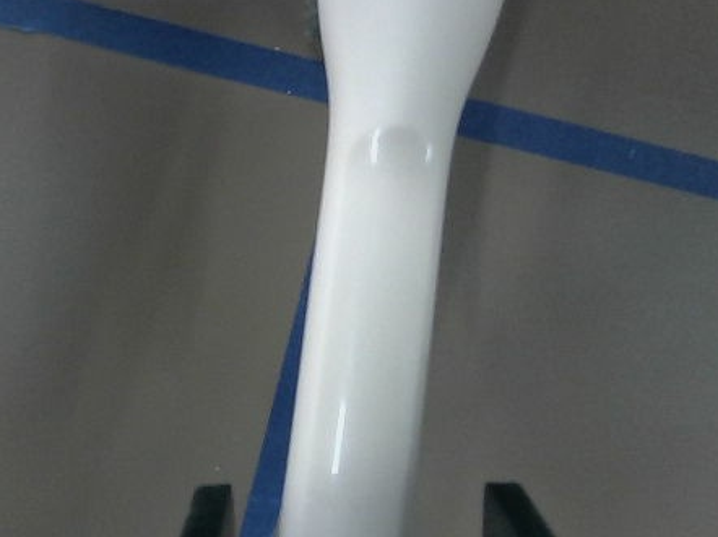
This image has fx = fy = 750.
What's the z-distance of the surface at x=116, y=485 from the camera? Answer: 21.2 cm
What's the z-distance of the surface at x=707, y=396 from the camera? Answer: 22.5 cm
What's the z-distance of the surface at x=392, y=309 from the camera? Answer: 15.4 cm
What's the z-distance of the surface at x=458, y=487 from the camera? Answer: 22.4 cm
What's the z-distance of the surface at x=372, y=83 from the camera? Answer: 14.9 cm
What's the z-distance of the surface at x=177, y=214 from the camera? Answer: 19.3 cm
